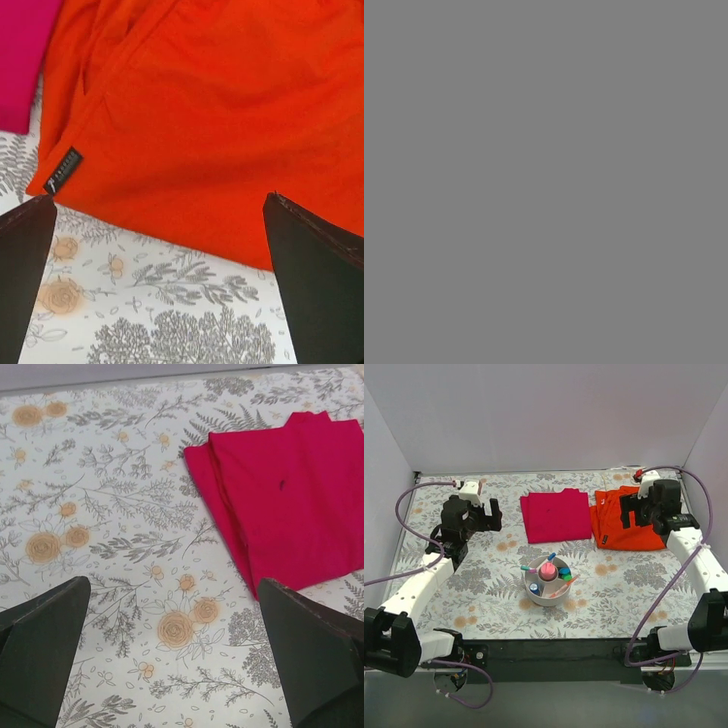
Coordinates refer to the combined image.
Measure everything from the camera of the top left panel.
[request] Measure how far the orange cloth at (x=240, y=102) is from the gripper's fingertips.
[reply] 6.5 in
